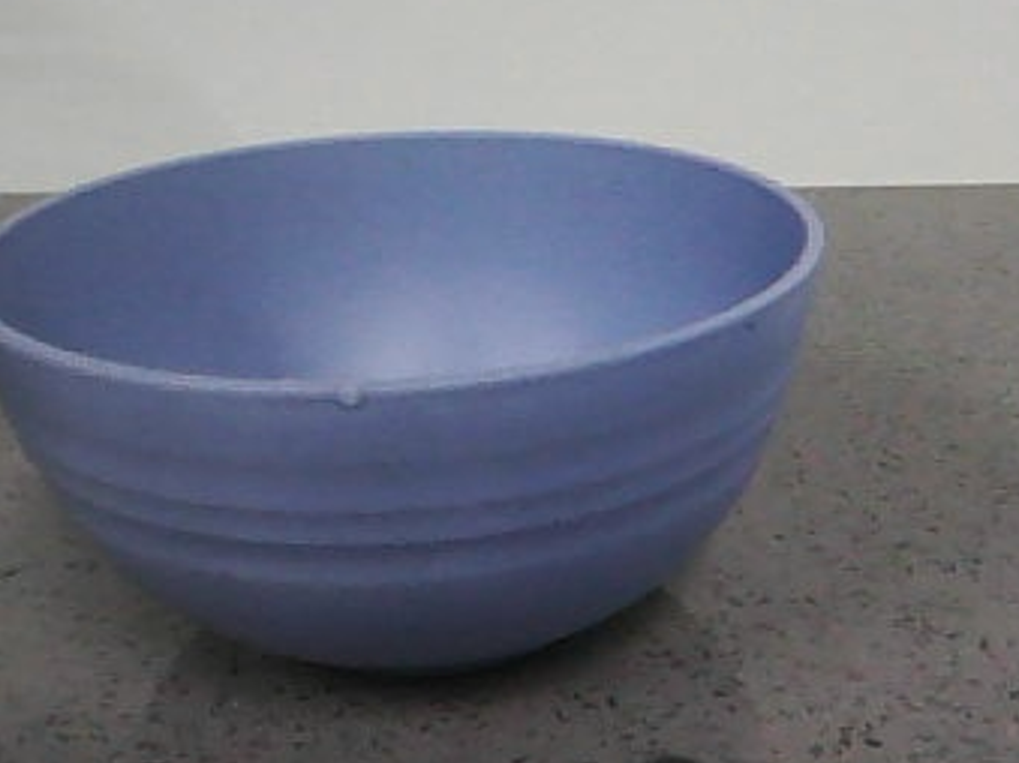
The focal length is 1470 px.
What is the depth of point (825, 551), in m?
0.31
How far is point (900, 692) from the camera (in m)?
0.26
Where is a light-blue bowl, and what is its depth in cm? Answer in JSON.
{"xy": [398, 404], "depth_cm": 20.0}
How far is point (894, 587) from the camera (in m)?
0.29
